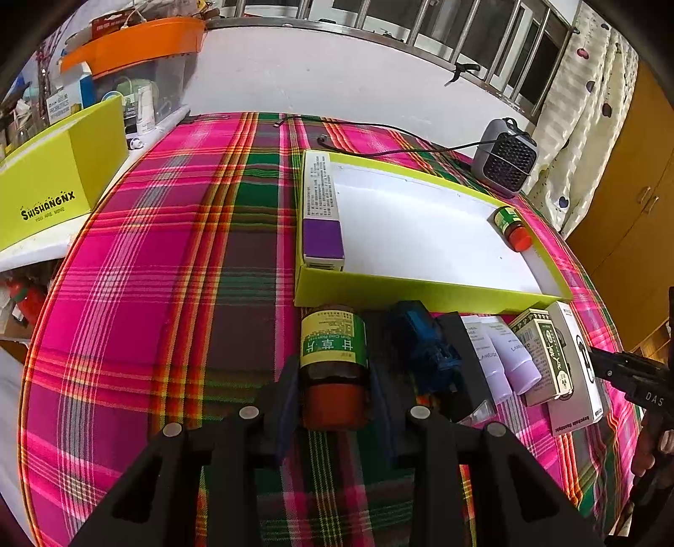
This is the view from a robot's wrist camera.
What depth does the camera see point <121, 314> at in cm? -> 12.1 cm.
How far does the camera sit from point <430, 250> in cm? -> 20.9 cm.
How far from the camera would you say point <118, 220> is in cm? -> 16.1 cm.
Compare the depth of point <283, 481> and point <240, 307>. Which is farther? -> Point <240, 307>.
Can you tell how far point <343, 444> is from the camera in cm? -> 11.2 cm.
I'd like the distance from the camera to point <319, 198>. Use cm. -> 15.8 cm.
